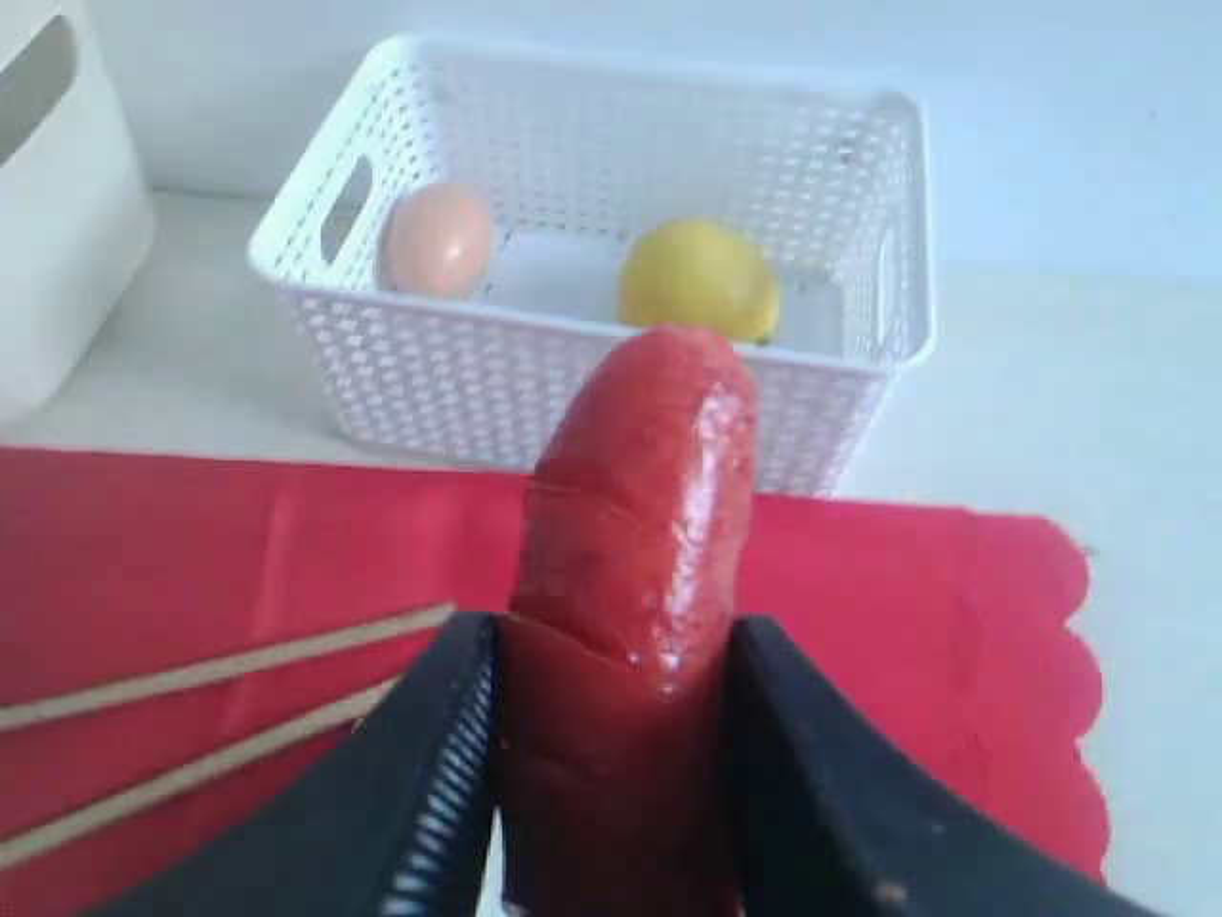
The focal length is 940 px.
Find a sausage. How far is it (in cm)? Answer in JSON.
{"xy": [638, 495], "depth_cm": 9.9}
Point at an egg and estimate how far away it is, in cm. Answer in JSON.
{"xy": [440, 230], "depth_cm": 38.2}
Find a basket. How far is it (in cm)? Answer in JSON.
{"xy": [587, 151], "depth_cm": 39.9}
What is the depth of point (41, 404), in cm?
36.8
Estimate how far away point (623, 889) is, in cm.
8.5
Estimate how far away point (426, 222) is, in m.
0.38
